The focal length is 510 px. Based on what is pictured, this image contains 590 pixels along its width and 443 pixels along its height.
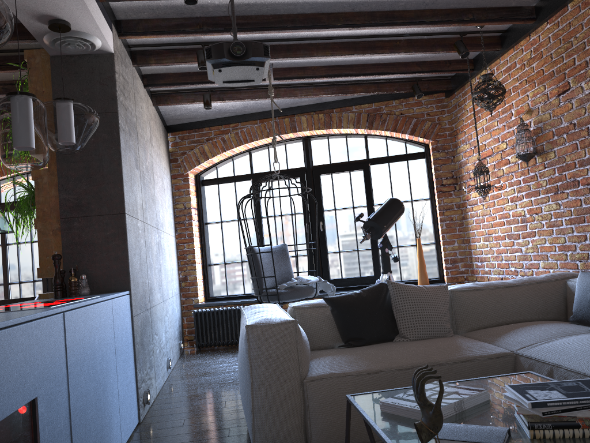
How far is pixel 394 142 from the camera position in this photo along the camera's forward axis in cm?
4328

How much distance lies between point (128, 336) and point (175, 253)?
115 inches

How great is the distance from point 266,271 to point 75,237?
69.0 inches

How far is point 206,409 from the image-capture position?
343cm

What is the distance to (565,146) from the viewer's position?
3828 millimetres

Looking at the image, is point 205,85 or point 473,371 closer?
point 473,371

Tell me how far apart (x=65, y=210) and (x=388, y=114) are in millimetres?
3796

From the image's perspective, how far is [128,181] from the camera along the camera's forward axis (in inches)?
138

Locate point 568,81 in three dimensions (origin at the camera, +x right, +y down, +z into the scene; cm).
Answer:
(200, -105, 374)

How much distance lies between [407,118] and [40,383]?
489cm

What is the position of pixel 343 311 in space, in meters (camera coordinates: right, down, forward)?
(0.29, 0.52, 3.09)

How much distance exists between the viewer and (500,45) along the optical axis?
4482mm

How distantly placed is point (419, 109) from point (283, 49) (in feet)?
7.07

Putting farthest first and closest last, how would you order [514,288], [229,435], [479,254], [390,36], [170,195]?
[170,195]
[479,254]
[390,36]
[514,288]
[229,435]

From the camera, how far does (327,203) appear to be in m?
44.0

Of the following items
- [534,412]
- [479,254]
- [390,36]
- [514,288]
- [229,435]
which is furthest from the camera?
[479,254]

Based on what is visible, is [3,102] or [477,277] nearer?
[3,102]

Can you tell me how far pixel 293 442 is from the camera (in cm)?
245

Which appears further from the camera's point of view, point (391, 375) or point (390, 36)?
point (390, 36)

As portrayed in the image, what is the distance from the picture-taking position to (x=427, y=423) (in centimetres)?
129

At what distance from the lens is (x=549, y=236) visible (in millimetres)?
4121

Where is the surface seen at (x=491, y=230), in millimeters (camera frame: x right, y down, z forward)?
(1930, 55, 5012)

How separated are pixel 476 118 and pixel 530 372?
11.9 feet
